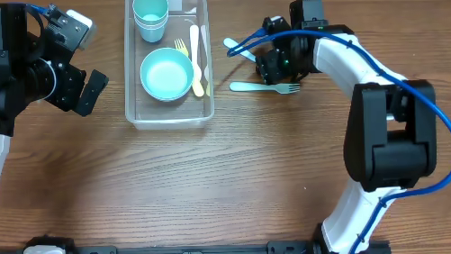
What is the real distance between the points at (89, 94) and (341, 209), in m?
0.42
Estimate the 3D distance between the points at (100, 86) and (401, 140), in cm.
39.7
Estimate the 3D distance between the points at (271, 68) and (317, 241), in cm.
34.4
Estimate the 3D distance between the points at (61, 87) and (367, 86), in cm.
40.0
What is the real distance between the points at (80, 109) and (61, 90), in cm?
4.0
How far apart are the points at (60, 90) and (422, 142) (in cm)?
46.9
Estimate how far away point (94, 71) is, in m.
0.58
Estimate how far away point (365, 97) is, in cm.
49.5
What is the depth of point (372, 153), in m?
0.50
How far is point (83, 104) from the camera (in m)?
0.59
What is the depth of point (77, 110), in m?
0.59
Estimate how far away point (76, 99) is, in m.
0.58
